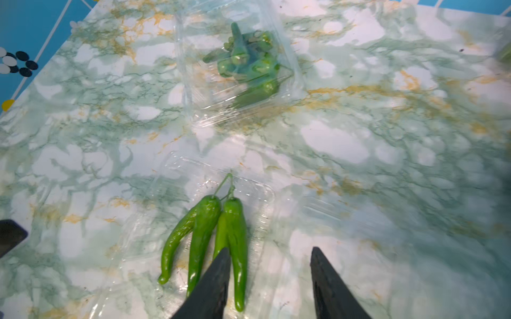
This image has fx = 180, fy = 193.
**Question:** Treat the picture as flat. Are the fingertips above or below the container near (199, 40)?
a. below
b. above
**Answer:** a.

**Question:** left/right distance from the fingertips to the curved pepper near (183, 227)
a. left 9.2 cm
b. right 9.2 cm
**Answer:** a.

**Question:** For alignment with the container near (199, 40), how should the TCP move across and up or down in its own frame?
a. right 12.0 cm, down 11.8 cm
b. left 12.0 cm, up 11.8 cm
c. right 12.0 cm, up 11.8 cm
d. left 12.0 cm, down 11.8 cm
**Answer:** b.

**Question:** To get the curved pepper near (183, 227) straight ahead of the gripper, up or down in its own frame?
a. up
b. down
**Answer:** b.

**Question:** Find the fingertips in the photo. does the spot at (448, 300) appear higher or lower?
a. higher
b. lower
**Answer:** b.

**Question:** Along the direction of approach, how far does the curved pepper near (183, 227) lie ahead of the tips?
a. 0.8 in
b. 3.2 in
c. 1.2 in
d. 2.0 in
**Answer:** b.

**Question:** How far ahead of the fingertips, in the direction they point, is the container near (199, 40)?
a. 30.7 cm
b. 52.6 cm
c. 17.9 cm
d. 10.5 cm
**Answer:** a.

